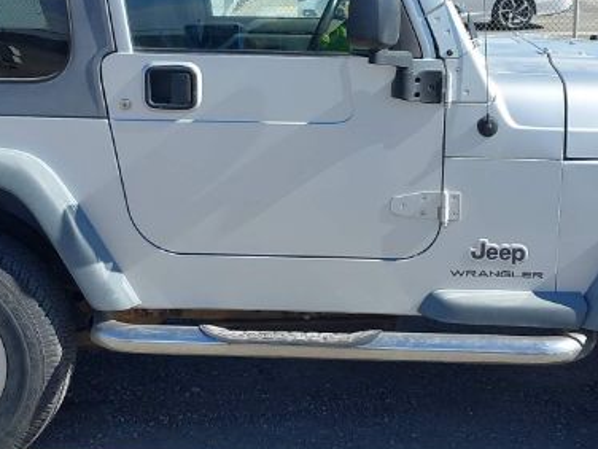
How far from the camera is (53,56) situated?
11.3 feet

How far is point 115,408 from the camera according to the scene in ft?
14.0

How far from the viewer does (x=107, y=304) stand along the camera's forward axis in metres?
3.56

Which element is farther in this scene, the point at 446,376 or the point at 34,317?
the point at 446,376

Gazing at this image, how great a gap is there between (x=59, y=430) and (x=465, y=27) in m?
2.18

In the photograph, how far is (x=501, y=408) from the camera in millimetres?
4233

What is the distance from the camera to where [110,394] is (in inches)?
172

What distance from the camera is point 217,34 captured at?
3465 mm

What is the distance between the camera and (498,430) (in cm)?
405

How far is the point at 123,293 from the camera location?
3.58 m

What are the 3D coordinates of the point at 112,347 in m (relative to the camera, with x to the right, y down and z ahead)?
(-0.64, 0.42, 3.61)

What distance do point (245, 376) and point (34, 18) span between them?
1.85 m

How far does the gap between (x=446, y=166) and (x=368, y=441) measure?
1.18 meters

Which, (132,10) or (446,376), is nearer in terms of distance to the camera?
(132,10)

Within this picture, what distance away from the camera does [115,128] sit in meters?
3.45

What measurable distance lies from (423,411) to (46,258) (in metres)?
1.60

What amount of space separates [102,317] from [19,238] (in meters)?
0.42

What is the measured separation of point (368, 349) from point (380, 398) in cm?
87

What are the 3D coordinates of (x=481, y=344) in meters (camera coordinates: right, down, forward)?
(0.61, 0.40, 3.45)

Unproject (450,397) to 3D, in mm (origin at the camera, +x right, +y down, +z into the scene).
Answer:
(630, 708, 4318)
